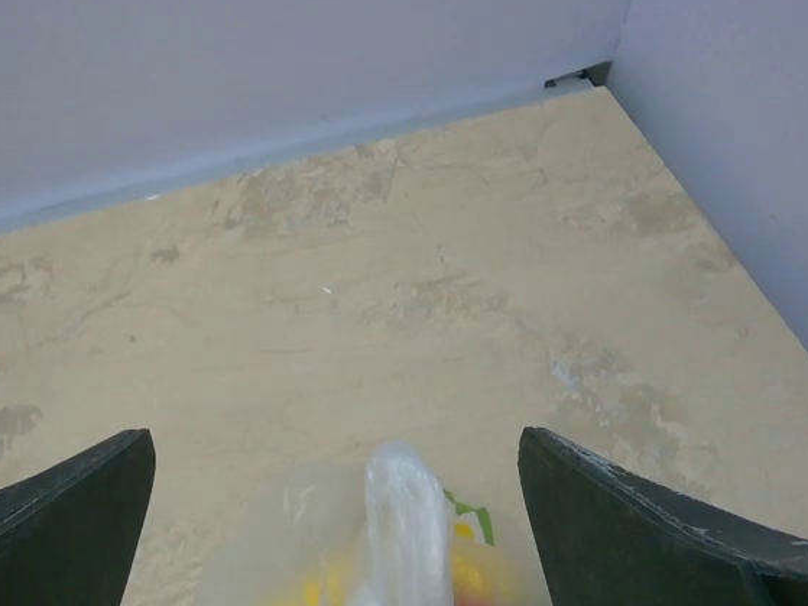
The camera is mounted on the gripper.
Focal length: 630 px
Hey, is the bag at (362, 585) within 7 inches of your fingertips right now?
yep
